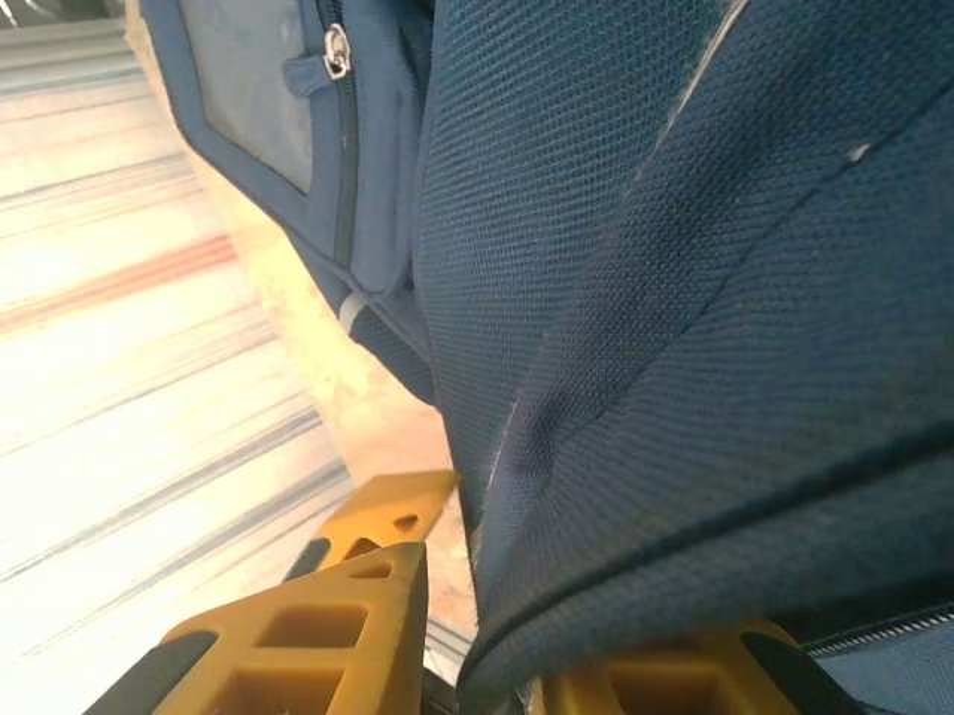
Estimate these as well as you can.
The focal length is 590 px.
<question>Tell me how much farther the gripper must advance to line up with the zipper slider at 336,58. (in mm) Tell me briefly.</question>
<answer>127mm more.</answer>
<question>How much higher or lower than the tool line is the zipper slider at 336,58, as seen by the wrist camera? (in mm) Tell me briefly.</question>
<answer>Estimate: 73mm up.</answer>
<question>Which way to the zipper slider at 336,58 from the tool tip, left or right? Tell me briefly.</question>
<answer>I'm going with left.</answer>
